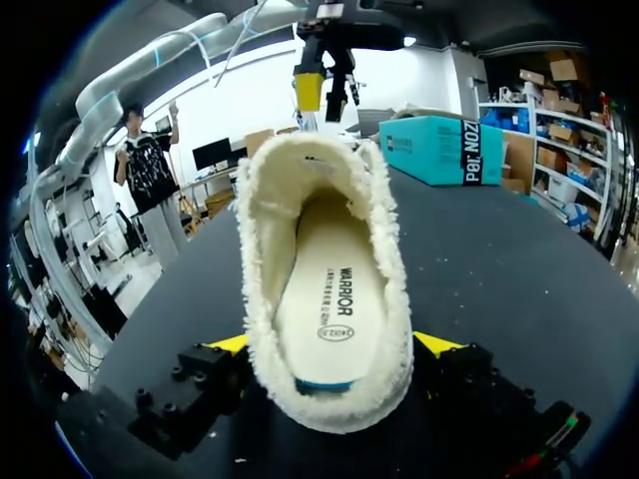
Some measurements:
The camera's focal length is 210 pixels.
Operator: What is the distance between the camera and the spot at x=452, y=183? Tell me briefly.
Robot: 14.5 in, roughly.
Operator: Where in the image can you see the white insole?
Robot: x=329, y=300
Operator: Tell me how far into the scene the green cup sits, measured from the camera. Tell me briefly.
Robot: I don't see a green cup.
